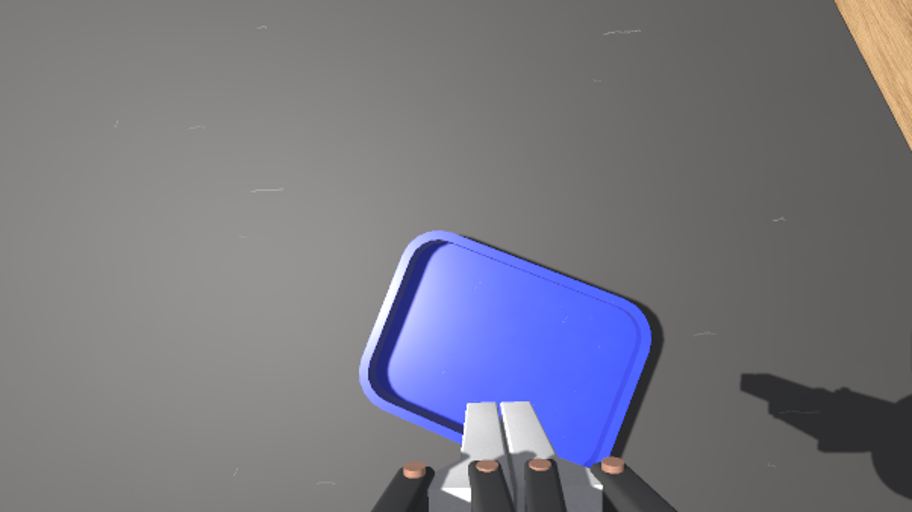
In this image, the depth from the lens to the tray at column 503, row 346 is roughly 46 centimeters.
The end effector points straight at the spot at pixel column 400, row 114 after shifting 6 centimeters left and 13 centimeters up.
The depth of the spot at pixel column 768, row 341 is 44 centimeters.
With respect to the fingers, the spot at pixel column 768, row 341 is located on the right.
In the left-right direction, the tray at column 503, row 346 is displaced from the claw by 2 centimeters right.
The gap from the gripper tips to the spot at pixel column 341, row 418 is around 34 centimeters.
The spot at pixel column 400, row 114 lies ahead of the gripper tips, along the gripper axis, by 33 centimeters.
